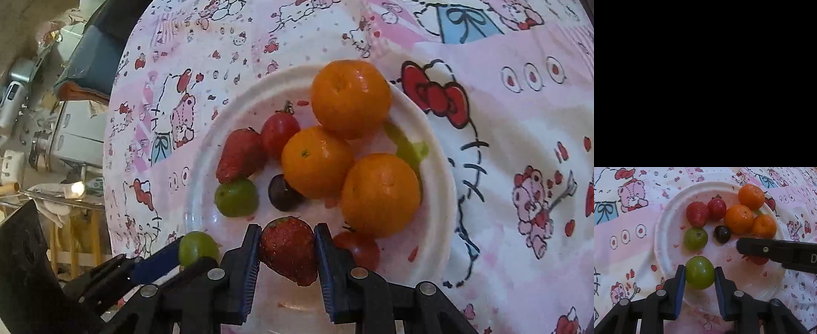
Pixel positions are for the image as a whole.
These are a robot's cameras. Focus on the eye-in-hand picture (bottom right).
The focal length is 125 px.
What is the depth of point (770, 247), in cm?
10.2
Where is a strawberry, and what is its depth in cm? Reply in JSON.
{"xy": [697, 214], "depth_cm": 15.5}
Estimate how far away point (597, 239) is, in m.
0.130
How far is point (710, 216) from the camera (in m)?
0.176
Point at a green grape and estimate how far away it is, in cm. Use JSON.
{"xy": [695, 239], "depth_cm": 14.7}
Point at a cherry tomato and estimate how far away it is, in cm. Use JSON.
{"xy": [716, 208], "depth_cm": 17.2}
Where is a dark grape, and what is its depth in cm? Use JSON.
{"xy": [722, 234], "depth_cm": 17.0}
